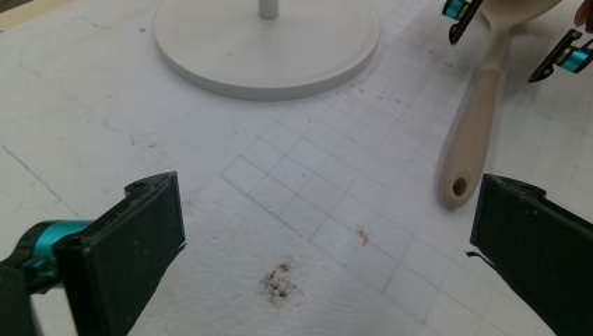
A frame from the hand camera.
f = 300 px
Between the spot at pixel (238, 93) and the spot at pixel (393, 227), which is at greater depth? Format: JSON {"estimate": "spot at pixel (238, 93)"}
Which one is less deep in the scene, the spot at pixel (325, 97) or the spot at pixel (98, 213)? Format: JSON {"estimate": "spot at pixel (98, 213)"}
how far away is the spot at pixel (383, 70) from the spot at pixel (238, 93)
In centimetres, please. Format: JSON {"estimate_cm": 12.7}
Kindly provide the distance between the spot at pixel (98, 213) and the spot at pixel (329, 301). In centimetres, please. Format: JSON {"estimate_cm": 14.3}
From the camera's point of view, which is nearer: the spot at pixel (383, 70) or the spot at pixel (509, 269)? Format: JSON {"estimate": "spot at pixel (509, 269)"}
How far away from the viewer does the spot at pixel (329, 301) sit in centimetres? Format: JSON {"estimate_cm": 15.6}
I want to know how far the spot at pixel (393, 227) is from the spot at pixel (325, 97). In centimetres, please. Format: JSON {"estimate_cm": 11.5}
